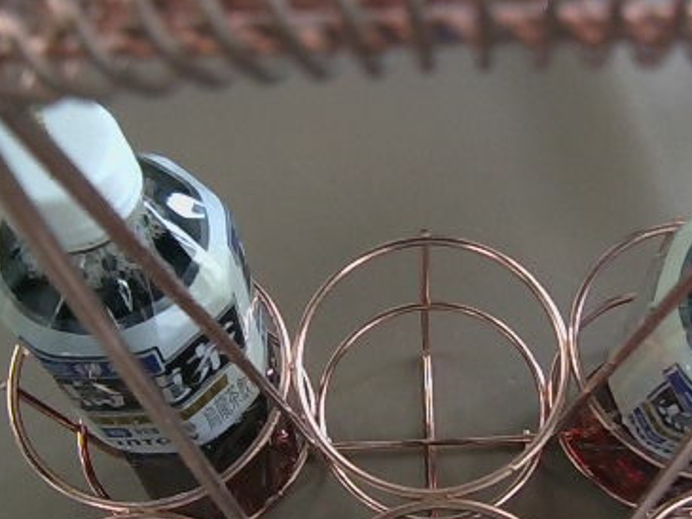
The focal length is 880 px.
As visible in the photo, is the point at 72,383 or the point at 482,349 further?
the point at 482,349

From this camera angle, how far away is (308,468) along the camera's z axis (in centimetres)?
37.4

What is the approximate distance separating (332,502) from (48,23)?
0.316m

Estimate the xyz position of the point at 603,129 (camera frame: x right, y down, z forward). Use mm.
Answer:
(128, -65, 435)

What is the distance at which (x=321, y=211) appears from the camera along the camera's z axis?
42.8 centimetres

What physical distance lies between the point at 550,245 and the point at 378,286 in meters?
0.083

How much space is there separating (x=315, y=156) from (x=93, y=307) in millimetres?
334

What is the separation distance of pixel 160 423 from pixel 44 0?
0.080 m

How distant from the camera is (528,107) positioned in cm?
44.4

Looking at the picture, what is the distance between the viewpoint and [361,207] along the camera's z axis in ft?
1.401

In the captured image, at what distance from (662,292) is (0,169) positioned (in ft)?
0.551

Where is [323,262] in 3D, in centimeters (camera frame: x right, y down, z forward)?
(-1.0, 0.2, 41.6)

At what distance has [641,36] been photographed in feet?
0.230

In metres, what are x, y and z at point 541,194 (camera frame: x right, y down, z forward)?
(0.094, -0.032, 0.422)

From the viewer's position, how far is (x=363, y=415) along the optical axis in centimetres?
38.5

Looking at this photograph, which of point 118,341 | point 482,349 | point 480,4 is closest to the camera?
point 480,4

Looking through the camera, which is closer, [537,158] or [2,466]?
[2,466]

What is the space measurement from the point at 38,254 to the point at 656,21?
0.228ft

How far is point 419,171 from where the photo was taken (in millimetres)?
433

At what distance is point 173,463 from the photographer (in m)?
0.289

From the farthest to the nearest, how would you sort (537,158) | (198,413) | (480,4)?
1. (537,158)
2. (198,413)
3. (480,4)

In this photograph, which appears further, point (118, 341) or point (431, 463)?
point (431, 463)

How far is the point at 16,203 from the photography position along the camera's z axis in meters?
0.094
